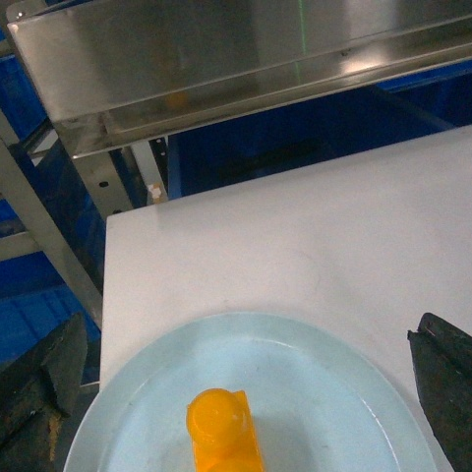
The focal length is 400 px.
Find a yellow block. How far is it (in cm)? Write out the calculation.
Location: (224, 433)
Endpoints: (191, 439), (254, 427)
Apparent size = √((254 - 191)² + (439 - 427)²) = 64 px
True size ≈ 2.9 cm
Depth = focal length · true size / apparent size = 400 · 2.9 / 64 = 18.1 cm
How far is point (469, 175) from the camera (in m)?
0.338
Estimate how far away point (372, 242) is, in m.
0.305
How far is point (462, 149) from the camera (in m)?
0.363
